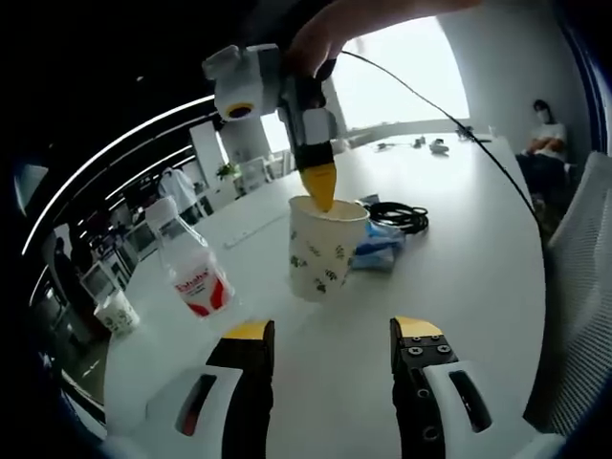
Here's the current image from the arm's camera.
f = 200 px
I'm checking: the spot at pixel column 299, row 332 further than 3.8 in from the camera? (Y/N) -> Y
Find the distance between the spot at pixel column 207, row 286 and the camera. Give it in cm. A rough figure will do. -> approx. 15 cm
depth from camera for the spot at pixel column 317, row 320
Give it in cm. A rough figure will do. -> approx. 21 cm
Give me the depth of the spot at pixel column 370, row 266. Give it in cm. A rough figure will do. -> approx. 26 cm
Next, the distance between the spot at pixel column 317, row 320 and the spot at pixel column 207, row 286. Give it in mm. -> approx. 121 mm
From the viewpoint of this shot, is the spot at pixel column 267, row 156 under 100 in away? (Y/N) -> N
